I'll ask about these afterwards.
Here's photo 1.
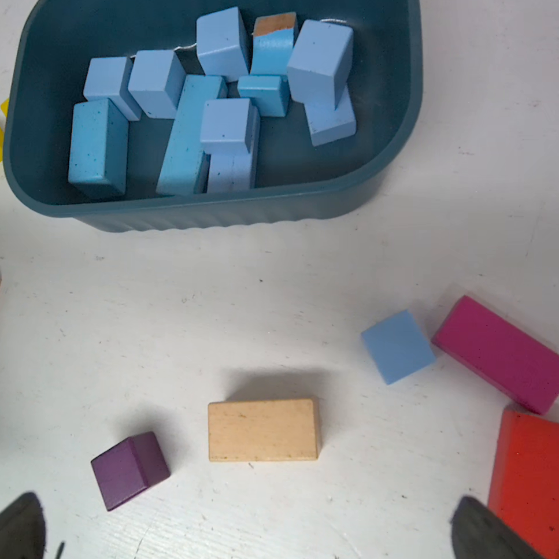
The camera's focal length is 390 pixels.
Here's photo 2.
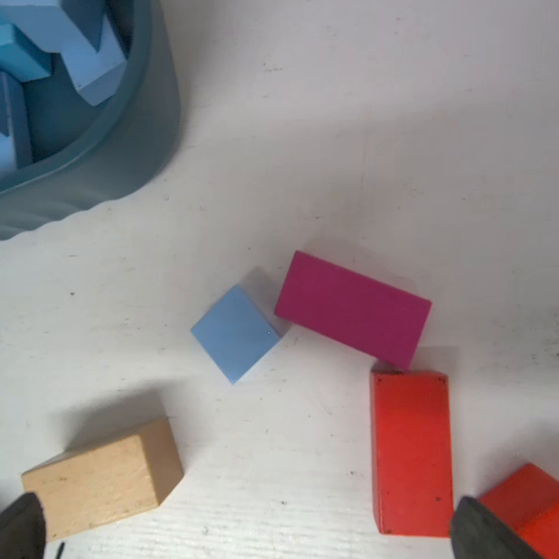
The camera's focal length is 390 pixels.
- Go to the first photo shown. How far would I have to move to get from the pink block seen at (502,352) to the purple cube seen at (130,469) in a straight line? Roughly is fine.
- About 0.21 meters
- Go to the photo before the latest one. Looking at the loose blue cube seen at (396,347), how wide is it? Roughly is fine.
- About 0.03 meters
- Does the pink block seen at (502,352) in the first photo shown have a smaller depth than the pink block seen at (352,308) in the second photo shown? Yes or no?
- No
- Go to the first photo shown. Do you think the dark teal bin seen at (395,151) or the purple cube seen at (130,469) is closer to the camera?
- The dark teal bin
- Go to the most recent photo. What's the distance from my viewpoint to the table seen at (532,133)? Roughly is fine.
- About 0.17 meters
